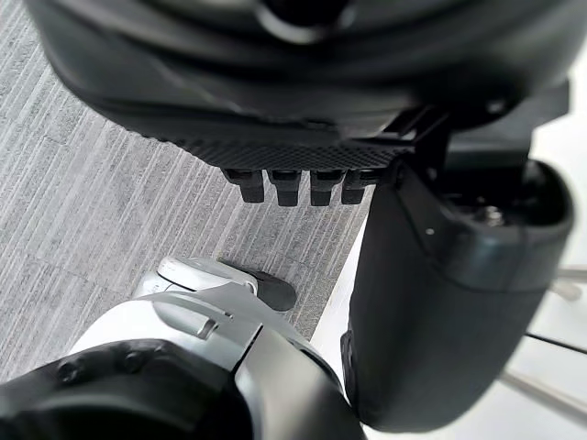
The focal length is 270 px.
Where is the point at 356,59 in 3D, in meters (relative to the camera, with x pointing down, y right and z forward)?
(-0.027, 0.008, 0.042)

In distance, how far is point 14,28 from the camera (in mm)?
528

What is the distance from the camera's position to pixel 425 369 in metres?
0.061

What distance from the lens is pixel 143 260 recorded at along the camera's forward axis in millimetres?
559

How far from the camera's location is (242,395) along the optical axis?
0.237 feet

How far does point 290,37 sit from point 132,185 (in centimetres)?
62.7

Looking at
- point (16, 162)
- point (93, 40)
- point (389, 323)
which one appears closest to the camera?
point (93, 40)

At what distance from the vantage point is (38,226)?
1.749 feet

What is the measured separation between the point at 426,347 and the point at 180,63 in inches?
2.73

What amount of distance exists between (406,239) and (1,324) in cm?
81.2

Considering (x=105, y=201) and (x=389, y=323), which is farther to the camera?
(x=105, y=201)

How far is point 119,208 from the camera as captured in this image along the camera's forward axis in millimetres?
553

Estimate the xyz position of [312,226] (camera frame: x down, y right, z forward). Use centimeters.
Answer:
(-1.5, 1.4, 60.4)

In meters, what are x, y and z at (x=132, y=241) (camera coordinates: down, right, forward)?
(0.016, -0.351, 0.556)

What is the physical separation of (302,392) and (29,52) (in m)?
0.824

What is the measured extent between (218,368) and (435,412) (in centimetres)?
5.7

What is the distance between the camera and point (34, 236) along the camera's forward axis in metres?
0.532

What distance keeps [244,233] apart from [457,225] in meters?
0.559

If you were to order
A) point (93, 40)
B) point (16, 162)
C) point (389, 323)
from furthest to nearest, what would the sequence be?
1. point (16, 162)
2. point (389, 323)
3. point (93, 40)

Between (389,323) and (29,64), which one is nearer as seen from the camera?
(389,323)

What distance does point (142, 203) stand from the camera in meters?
0.559

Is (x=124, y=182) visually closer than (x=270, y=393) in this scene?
No

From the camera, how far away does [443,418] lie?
6.8 centimetres
